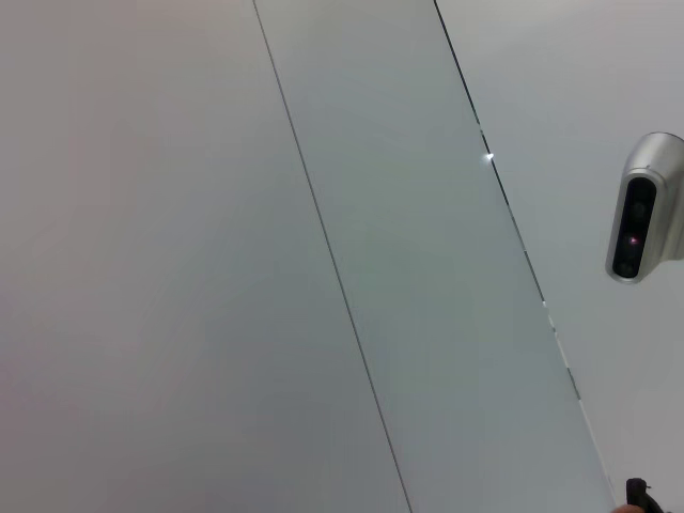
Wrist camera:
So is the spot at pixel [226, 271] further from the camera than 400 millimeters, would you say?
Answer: Yes
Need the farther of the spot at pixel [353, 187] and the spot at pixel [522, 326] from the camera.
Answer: The spot at pixel [522, 326]
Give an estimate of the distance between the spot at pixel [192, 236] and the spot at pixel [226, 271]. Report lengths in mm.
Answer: 38 millimeters
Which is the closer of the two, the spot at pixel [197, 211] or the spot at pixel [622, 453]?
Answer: The spot at pixel [197, 211]
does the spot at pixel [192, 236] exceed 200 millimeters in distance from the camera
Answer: Yes
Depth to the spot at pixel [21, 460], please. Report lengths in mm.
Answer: 382 millimeters
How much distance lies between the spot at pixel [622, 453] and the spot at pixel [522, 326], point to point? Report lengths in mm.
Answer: 204 millimeters
